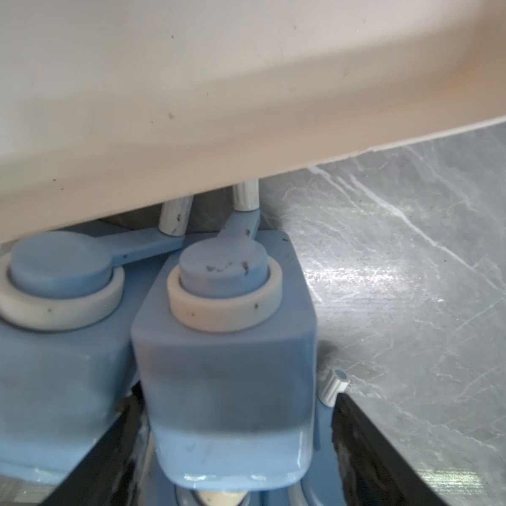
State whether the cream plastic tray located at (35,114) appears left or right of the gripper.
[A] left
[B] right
[A] left
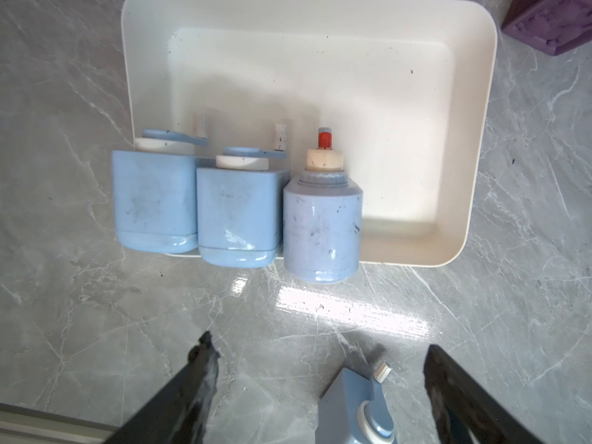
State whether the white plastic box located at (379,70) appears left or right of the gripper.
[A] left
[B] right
[B] right
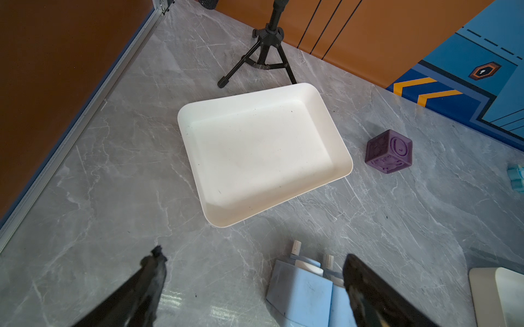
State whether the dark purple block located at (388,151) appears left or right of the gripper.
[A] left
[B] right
[B] right
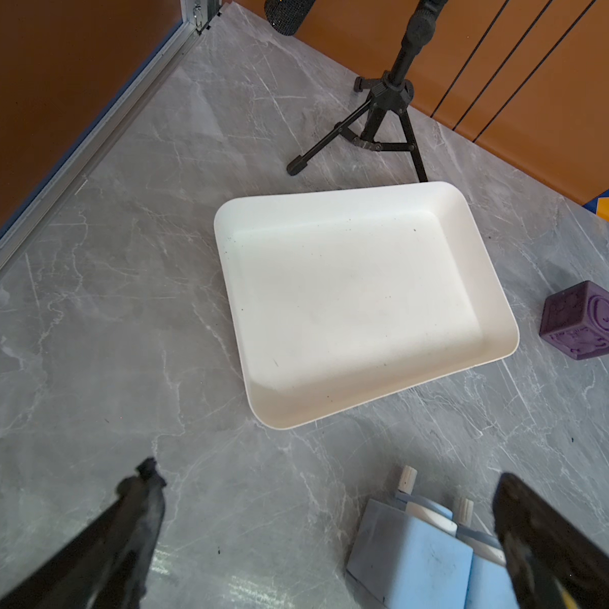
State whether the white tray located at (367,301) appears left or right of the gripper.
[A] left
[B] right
[B] right
